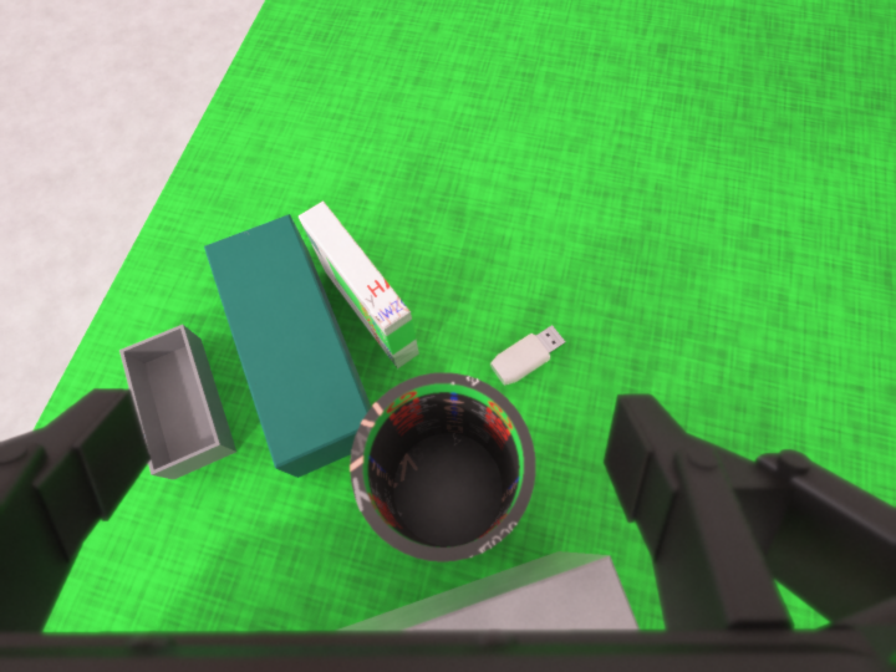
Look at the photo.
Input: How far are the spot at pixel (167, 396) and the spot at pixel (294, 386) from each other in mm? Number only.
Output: 88
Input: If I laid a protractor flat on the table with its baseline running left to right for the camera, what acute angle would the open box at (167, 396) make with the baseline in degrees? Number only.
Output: 65
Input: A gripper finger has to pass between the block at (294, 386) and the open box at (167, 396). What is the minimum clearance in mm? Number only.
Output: 25
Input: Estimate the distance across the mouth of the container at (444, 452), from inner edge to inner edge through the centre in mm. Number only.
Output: 53
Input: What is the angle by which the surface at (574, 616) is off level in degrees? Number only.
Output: 0
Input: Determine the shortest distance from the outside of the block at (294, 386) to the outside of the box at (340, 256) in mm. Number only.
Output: 4
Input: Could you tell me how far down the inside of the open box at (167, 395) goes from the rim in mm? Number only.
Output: 20
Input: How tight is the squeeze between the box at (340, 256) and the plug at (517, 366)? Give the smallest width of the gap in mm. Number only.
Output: 39
